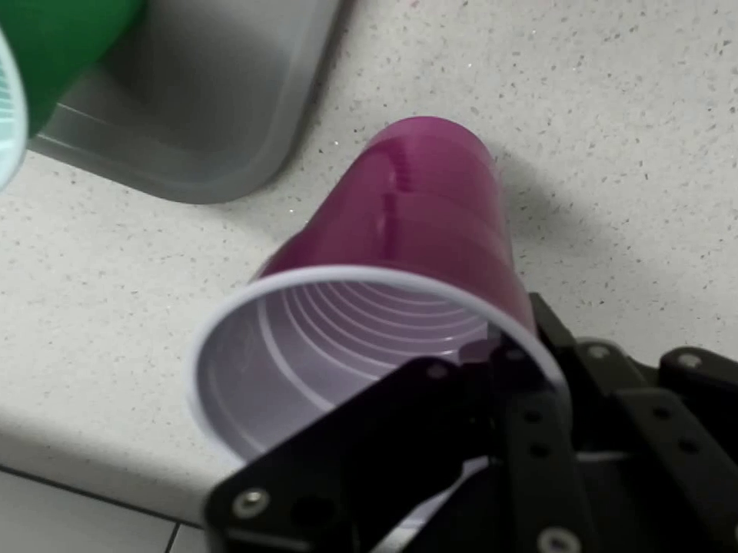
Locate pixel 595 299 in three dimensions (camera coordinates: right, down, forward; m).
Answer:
(0.132, 0.013, 0.316)

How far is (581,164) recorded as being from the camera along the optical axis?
0.267 meters

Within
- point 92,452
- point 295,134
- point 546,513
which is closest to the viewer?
point 546,513

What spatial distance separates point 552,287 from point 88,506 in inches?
16.56

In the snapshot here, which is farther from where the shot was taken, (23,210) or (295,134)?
(23,210)

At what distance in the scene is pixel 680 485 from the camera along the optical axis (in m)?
0.076

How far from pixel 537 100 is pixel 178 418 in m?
0.331

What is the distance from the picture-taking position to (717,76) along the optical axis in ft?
0.766

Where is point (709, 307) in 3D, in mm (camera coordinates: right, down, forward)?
(198, 18, 310)

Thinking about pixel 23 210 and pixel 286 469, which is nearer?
pixel 286 469

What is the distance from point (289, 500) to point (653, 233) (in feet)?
0.861

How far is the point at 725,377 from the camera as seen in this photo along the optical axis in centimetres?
11.0

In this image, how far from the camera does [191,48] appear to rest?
0.833ft

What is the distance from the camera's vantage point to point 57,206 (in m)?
0.319

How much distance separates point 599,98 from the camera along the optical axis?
24.6cm

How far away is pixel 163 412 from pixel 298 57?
0.951 ft

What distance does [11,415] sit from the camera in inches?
17.30
